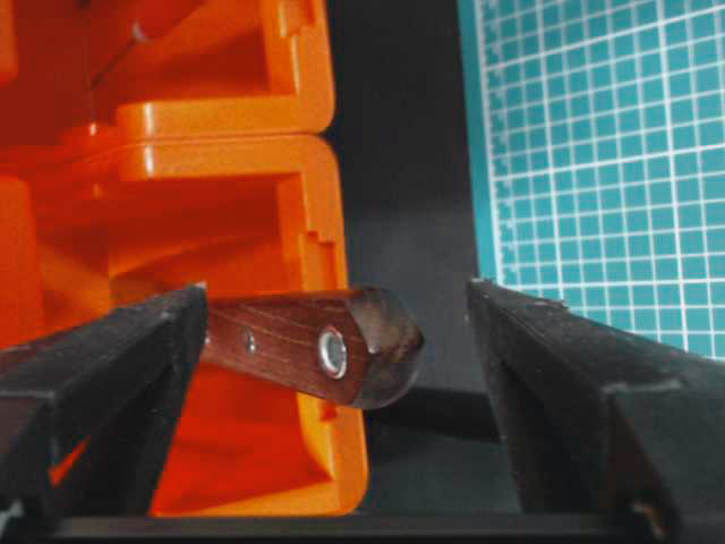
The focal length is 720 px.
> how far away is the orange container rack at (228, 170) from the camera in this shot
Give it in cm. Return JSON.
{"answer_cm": 19.5}
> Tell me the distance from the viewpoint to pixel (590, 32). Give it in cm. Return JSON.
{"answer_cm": 30.0}
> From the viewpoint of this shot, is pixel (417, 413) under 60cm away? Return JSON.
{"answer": true}
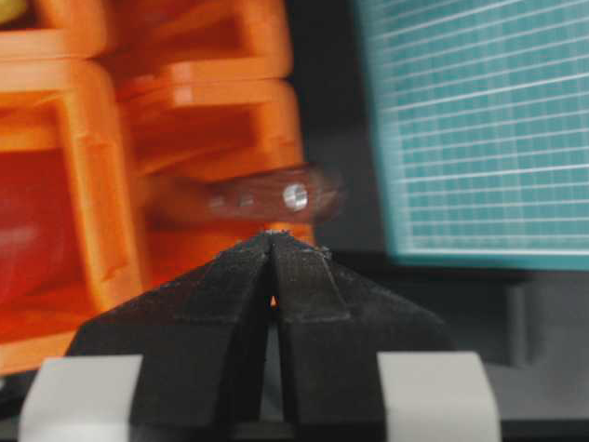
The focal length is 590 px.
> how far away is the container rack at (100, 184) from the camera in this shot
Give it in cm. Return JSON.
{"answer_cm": 21.1}
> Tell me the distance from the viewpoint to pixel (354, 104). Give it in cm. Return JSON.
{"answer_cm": 43.5}
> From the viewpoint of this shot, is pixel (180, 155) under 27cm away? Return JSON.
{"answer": false}
